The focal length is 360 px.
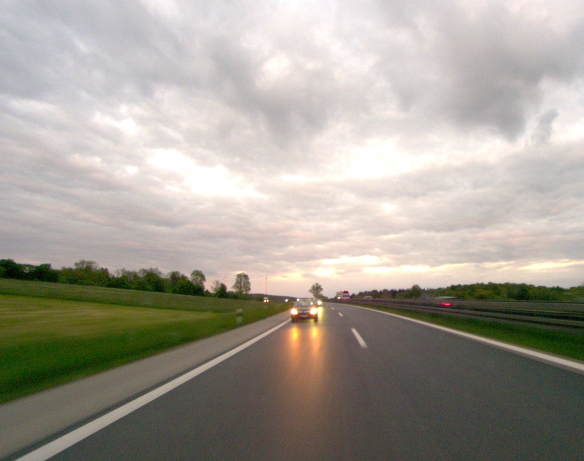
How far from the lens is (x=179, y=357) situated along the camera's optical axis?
11.0m

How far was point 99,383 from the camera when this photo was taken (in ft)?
25.5

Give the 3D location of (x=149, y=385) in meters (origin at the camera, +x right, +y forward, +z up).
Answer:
(-2.81, 7.36, -3.13)

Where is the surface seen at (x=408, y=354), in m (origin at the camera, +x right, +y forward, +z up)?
(3.22, 9.15, -3.34)

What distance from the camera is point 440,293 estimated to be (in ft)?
227

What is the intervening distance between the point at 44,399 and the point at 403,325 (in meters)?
15.4

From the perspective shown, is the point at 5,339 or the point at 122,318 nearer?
the point at 5,339

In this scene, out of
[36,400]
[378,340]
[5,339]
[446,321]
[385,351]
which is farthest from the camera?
[446,321]

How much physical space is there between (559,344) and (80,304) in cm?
3960

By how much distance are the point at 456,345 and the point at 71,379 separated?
9.84m

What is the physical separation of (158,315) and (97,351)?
22.8 metres

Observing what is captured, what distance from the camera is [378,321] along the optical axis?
2180cm

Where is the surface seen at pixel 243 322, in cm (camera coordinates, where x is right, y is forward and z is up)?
(-288, 2278, -580)

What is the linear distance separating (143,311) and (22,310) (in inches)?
370

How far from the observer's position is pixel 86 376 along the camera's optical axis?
8.33 meters

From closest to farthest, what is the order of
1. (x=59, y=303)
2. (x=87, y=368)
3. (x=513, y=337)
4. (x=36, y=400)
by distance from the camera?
(x=36, y=400) < (x=87, y=368) < (x=513, y=337) < (x=59, y=303)

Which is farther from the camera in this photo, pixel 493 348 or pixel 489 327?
pixel 489 327

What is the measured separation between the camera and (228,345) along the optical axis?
13.4 meters

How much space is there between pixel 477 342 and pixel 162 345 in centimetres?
1034

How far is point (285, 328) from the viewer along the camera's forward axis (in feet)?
65.4

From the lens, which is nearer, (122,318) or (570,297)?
(122,318)

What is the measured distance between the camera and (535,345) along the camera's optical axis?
900cm

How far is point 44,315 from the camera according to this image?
25316 millimetres
